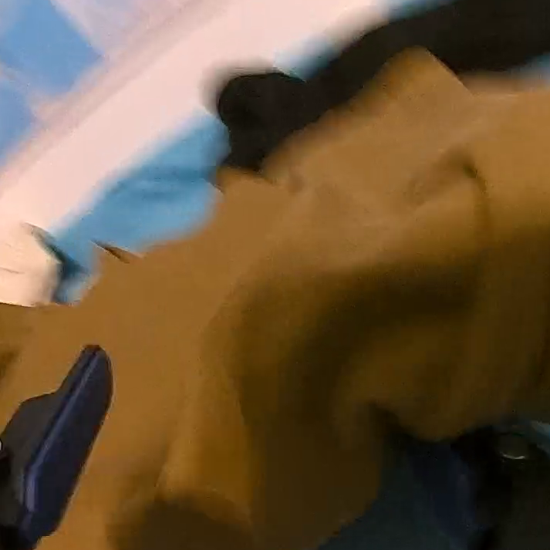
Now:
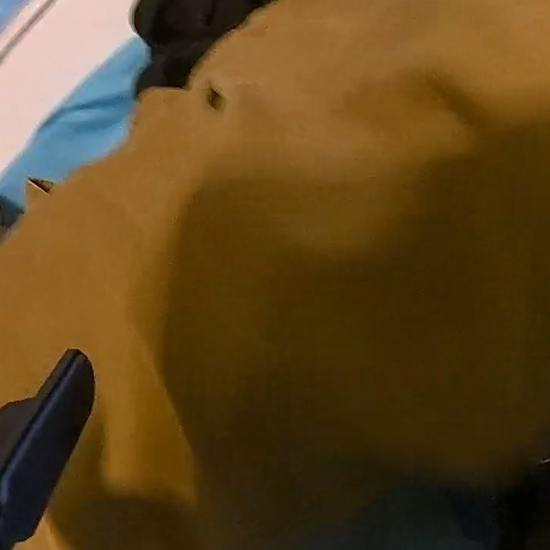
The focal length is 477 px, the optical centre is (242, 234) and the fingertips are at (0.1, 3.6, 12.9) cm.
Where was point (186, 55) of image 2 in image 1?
[264, 143]
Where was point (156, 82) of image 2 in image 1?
[235, 166]
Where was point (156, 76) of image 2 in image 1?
[237, 161]
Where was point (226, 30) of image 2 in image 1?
[302, 124]
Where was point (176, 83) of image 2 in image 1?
[254, 170]
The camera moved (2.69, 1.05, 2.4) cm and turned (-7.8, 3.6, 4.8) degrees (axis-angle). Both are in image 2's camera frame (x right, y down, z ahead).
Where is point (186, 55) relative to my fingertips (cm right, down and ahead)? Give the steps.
Same point in image 1: (264, 143)
Lens distortion: too large to triangulate
Estimated depth ≈ 31.8 cm
Right of the camera ≈ -4.0 cm
Down from the camera ≈ -12.6 cm
From the fingertips = (right, down, depth) - fingertips = (-4.0, -12.6, 31.8) - (0.1, 3.6, 12.9) = (-4.1, -16.2, 18.9) cm
Between the fingers? no
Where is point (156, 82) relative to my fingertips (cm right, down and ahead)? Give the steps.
Same point in image 1: (235, 166)
Lens distortion: too large to triangulate
Estimated depth ≈ 33.5 cm
Right of the camera ≈ -6.3 cm
Down from the camera ≈ -11.2 cm
From the fingertips = (right, down, depth) - fingertips = (-6.3, -11.2, 33.5) - (0.1, 3.6, 12.9) = (-6.4, -14.8, 20.6) cm
Between the fingers? no
